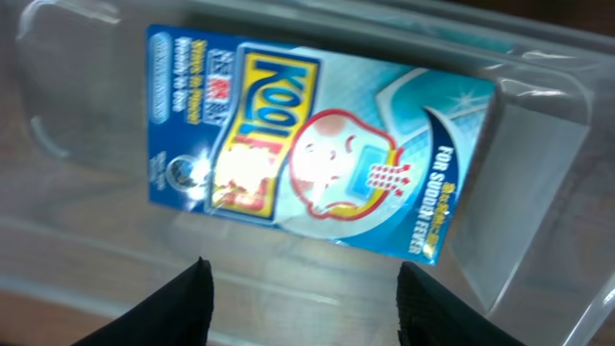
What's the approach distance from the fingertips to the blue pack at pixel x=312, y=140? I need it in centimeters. 7.9
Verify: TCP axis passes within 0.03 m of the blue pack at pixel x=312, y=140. yes
